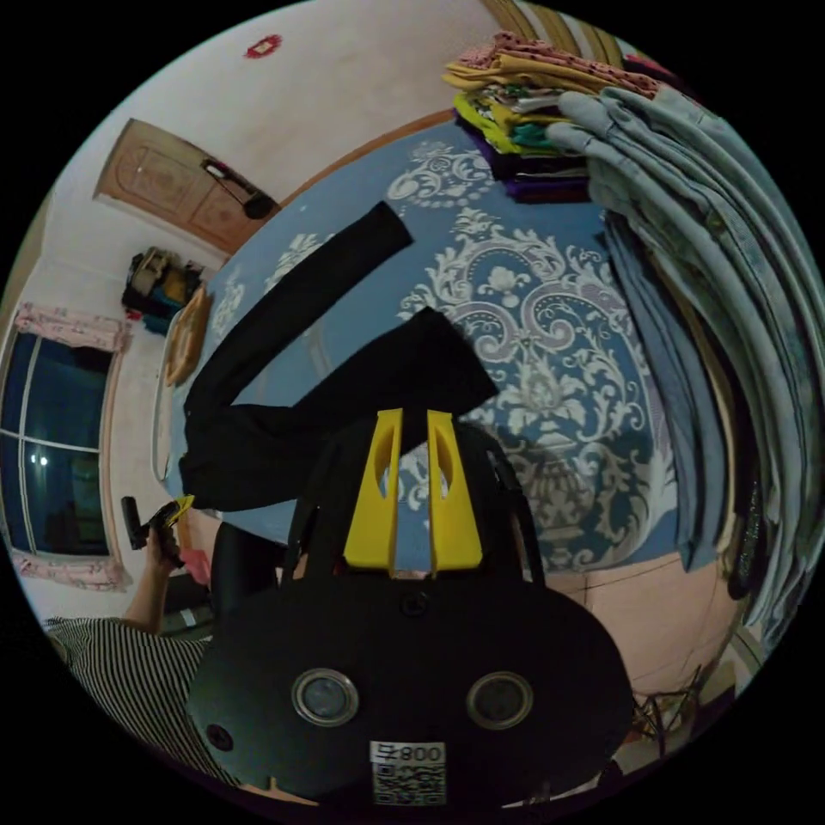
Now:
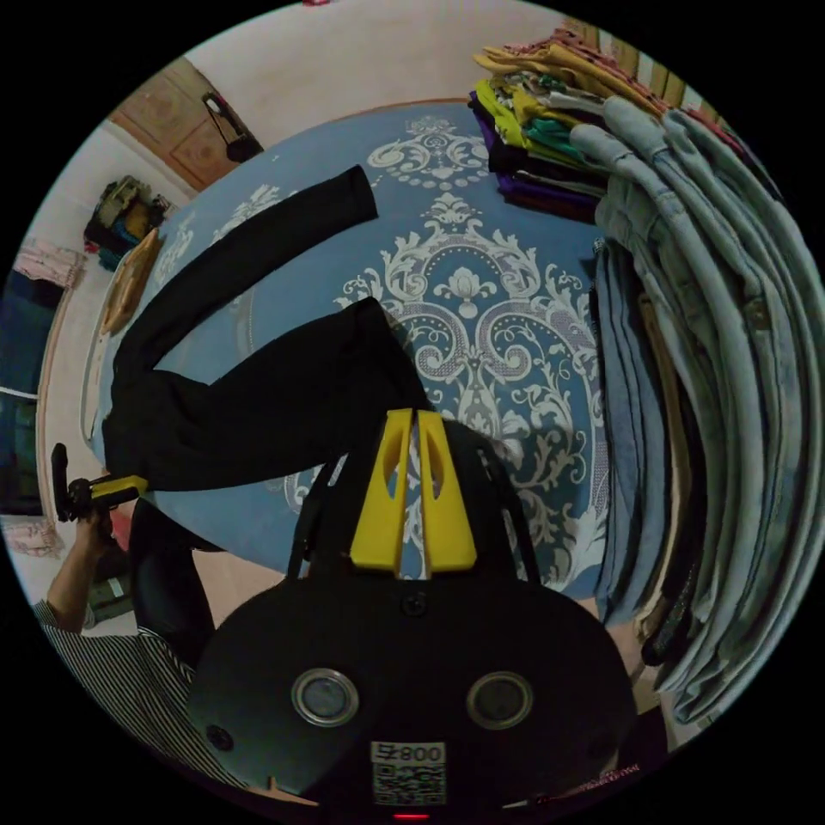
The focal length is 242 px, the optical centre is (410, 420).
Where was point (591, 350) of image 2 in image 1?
[623, 309]
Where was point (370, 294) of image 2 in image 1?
[426, 304]
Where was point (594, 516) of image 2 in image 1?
[661, 459]
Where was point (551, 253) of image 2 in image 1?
[567, 237]
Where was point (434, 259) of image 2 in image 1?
[471, 265]
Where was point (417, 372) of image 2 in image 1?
[479, 359]
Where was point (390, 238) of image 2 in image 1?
[430, 256]
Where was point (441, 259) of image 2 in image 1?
[477, 264]
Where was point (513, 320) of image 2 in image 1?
[550, 300]
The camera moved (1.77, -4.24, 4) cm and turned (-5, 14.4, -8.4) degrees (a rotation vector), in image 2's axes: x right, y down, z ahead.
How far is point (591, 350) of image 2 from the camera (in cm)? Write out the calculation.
Match in image 1: (623, 309)
Lens distortion: too large to triangulate
Depth ≈ 22.3 cm
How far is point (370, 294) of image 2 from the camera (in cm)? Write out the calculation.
Match in image 1: (426, 304)
Lens distortion: too large to triangulate
Depth ≈ 27.3 cm
